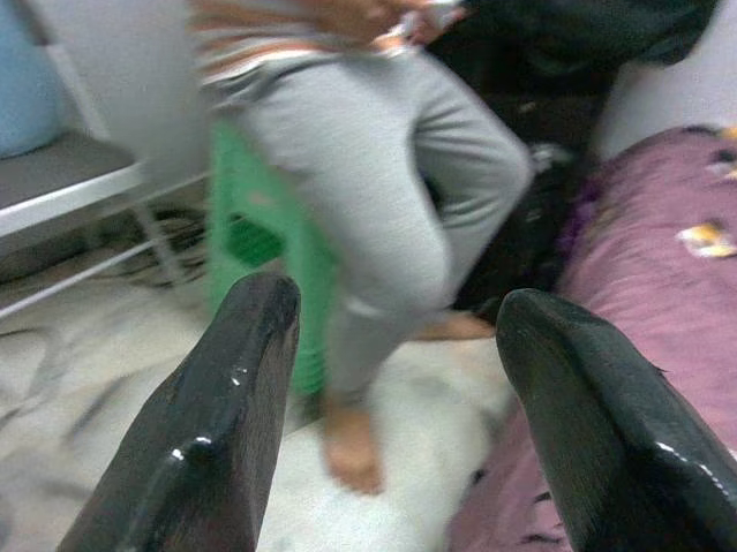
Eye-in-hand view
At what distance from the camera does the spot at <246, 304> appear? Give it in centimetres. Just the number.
8.3
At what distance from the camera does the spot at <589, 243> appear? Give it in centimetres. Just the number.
90.8
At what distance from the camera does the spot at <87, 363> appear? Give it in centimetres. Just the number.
102.3
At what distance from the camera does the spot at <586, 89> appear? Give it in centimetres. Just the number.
100.0
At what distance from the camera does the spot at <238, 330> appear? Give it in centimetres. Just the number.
7.4
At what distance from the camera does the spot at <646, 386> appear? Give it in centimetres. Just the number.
6.4
